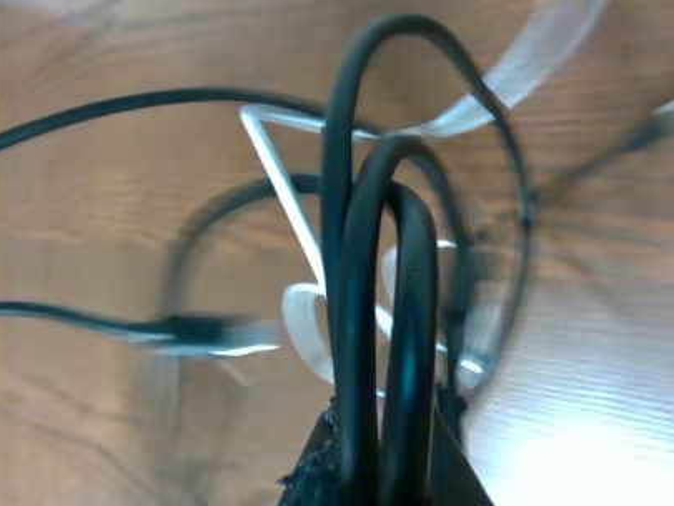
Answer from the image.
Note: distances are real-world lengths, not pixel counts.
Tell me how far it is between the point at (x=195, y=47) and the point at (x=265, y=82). Roughly 10.6 cm
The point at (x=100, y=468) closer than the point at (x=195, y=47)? Nope
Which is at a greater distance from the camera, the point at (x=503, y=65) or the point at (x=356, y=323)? The point at (x=503, y=65)
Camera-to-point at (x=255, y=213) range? Roughly 45.1 cm
